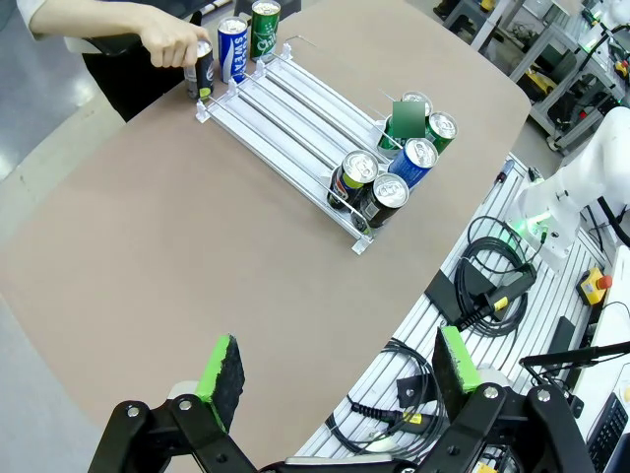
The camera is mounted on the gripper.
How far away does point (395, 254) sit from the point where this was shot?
~58.3 centimeters
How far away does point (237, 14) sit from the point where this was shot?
~153.5 centimeters
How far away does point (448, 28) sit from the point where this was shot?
~207.9 centimeters
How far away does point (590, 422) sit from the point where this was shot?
~62.2 centimeters
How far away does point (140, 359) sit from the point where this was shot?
~46.3 centimeters
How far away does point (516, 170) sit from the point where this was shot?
~88.9 centimeters
